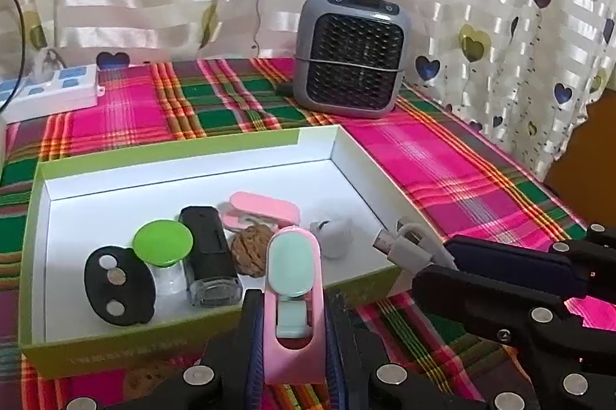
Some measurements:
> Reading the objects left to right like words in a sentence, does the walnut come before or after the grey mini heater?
before
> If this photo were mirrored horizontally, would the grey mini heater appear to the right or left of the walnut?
left
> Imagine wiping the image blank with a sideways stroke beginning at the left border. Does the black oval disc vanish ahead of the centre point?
yes
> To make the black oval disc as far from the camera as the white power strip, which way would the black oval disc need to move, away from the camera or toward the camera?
away from the camera
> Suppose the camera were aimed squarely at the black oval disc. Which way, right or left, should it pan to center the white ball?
right
